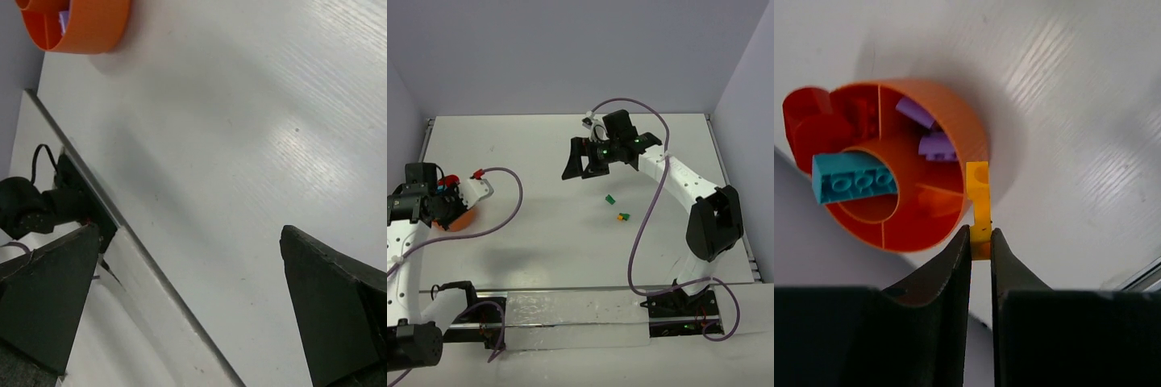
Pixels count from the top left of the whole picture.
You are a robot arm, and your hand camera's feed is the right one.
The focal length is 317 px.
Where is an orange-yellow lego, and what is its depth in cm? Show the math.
Location: (978, 190)
Edges: (976, 161), (981, 258)
Size in pixels = sqrt((981 - 976)^2 + (258 - 161)^2) = 97 px
Actual size: about 4.3 cm
Distance from the camera = focal length * actual size / size in pixels = 317 * 4.3 / 97 = 14.1 cm
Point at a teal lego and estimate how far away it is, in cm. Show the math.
Location: (855, 179)
Edges: (850, 153), (856, 199)
Size in pixels = sqrt((856 - 850)^2 + (199 - 153)^2) = 46 px
Actual size: about 3.7 cm
Distance from the camera = focal length * actual size / size in pixels = 317 * 3.7 / 46 = 25.5 cm
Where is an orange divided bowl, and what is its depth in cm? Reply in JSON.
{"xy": [952, 109], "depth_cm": 26.0}
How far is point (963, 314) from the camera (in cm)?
11.5
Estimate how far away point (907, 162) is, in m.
0.246
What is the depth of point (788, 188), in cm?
43.9
